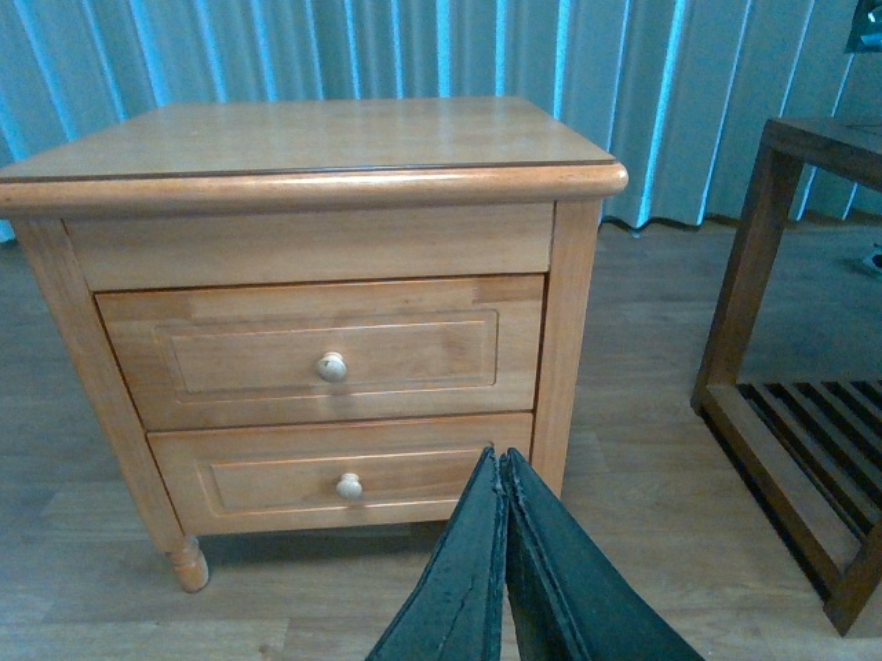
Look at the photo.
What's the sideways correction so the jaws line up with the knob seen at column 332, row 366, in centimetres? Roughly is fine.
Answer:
10 centimetres to the left, approximately.
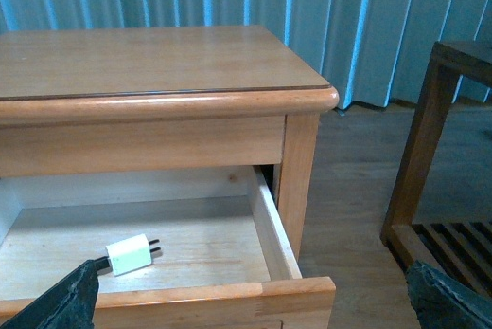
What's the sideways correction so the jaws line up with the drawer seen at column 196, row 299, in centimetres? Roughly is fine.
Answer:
2 centimetres to the left, approximately.
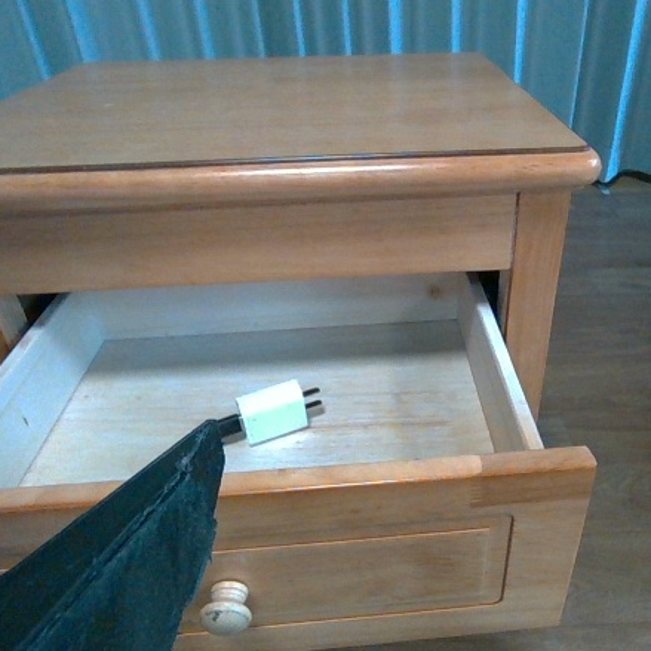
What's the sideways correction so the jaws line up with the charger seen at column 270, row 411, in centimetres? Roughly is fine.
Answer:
11 centimetres to the left, approximately.
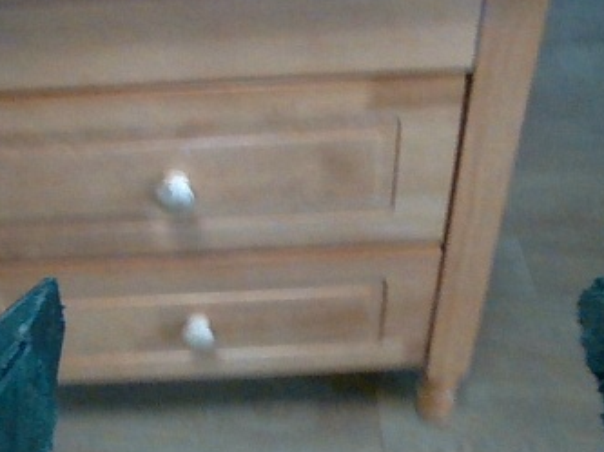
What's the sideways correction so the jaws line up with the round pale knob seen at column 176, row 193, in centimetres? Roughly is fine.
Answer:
6 centimetres to the left, approximately.
